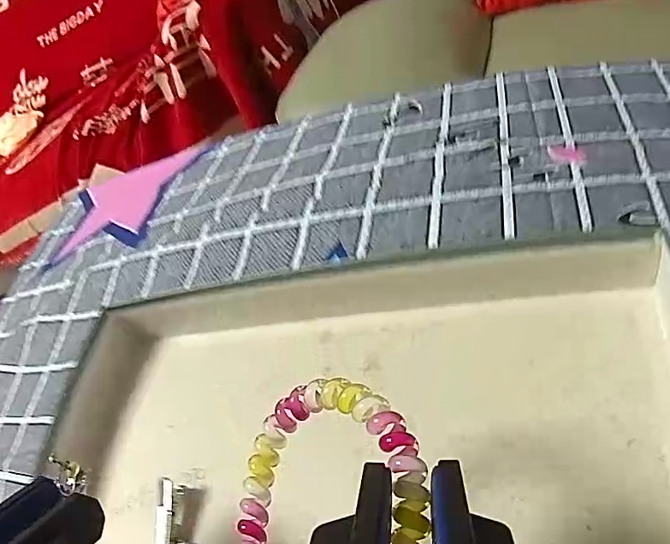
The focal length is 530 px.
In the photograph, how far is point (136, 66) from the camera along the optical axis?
1230 mm

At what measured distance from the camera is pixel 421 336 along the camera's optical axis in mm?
225

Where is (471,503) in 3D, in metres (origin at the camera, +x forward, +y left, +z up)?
(0.166, -0.047, -0.080)

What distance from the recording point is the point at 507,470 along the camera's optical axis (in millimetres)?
169

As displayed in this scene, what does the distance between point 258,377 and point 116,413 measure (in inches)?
3.68

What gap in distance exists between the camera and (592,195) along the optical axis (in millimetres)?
246

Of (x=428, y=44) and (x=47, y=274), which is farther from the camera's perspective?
(x=428, y=44)

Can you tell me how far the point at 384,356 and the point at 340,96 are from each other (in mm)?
418

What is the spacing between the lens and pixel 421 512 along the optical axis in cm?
11.6

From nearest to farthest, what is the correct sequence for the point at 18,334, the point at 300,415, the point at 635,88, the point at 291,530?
the point at 300,415
the point at 291,530
the point at 635,88
the point at 18,334

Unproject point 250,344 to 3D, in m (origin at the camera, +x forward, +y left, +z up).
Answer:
(0.262, 0.043, -0.036)

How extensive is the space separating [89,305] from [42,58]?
1.56 m

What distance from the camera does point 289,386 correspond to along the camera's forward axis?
0.23 metres

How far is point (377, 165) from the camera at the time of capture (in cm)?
33.1

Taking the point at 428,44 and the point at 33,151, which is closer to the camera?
the point at 428,44

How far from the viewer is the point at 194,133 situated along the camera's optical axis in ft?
2.81

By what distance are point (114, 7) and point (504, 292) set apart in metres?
1.57
